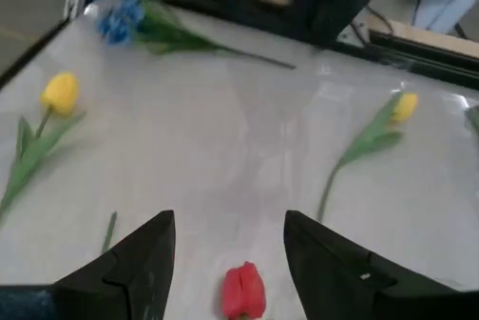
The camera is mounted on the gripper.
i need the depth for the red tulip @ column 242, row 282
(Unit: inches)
around 9.3 inches
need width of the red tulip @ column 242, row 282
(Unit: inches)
around 1.3 inches
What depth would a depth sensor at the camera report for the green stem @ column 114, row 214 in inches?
around 11.2 inches
